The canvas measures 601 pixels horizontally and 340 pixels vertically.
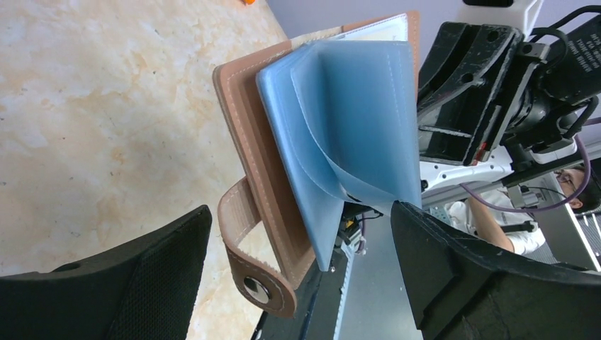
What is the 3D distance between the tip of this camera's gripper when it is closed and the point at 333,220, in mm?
17

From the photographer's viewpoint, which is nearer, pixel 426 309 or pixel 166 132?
pixel 426 309

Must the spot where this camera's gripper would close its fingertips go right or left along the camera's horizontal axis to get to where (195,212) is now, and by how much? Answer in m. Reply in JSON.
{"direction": "left", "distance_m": 0.046}

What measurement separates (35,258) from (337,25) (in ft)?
2.189

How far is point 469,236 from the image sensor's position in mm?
107

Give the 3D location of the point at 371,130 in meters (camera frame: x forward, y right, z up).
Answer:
(0.138, 0.030, 0.018)

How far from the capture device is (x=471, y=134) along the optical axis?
228 millimetres

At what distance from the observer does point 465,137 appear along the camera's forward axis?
9.09 inches

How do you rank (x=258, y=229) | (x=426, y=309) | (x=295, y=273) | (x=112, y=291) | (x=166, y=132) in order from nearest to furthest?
1. (x=112, y=291)
2. (x=426, y=309)
3. (x=295, y=273)
4. (x=166, y=132)
5. (x=258, y=229)

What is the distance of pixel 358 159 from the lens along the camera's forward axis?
0.485ft

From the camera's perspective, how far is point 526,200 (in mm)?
912

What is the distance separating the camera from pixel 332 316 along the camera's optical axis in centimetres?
41.3

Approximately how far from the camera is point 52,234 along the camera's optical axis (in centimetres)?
19.6

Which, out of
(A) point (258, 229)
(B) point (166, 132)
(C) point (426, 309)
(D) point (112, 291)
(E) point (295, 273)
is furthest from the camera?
(A) point (258, 229)

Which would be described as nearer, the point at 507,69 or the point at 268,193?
the point at 268,193

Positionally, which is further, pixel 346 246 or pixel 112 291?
pixel 346 246

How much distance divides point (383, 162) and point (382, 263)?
1.803ft

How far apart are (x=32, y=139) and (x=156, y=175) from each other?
0.297ft

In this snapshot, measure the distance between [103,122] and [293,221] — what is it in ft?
0.683

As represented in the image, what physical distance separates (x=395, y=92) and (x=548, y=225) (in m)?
1.129

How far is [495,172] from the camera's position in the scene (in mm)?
506

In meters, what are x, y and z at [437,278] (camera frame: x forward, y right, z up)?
(0.099, 0.043, -0.035)

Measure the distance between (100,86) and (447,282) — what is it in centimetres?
29.7

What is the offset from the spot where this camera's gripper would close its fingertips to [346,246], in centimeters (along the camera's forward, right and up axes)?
(37.0, 7.0, -11.0)

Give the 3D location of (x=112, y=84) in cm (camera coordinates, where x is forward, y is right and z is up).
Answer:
(27.1, -17.3, 7.6)

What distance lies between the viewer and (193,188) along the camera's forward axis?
30.5 cm

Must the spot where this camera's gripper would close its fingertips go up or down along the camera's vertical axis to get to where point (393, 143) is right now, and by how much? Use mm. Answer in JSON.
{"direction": "up", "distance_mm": 31}
